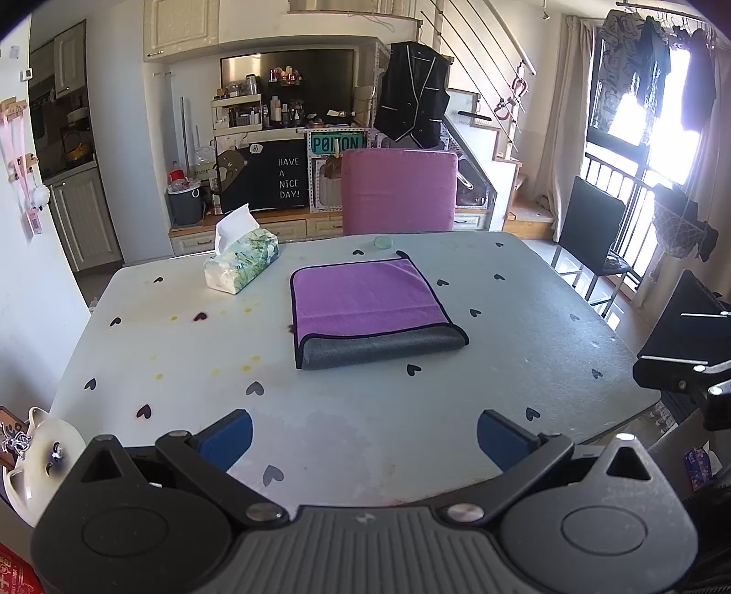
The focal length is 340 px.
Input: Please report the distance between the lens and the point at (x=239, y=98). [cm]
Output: approx. 167.0 centimetres
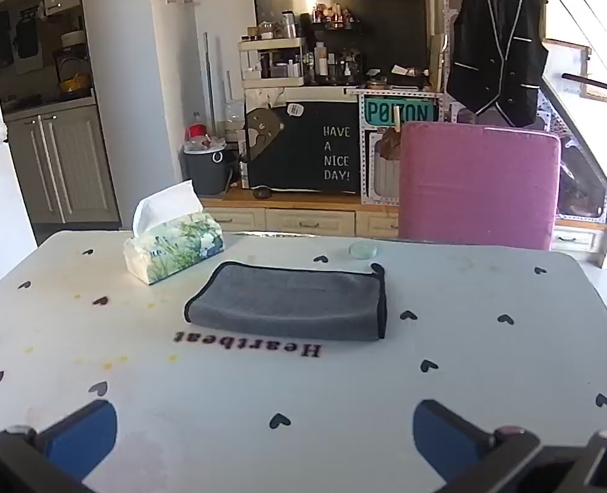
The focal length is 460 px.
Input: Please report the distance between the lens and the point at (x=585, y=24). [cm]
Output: approx. 170.0 centimetres
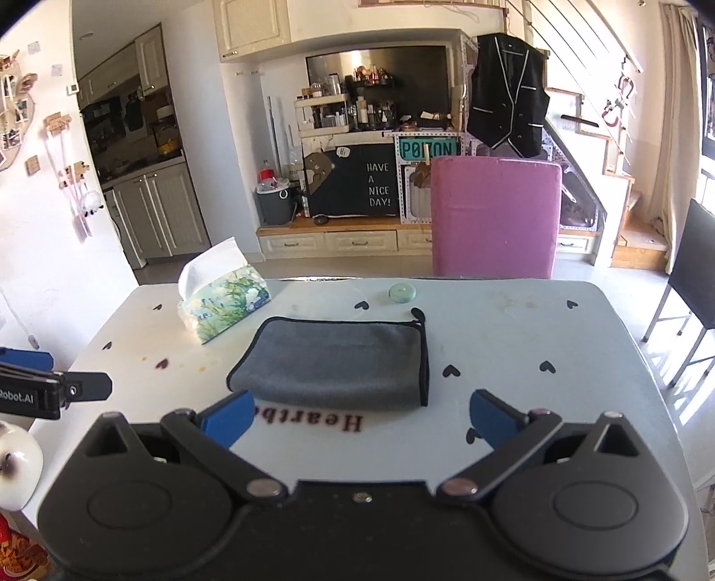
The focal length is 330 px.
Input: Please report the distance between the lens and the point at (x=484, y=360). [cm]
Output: approx. 50.0 centimetres
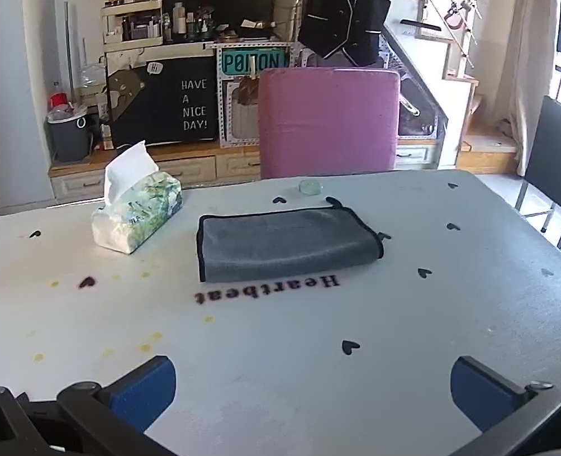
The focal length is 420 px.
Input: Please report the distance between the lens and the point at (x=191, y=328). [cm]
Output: approx. 55.7 centimetres
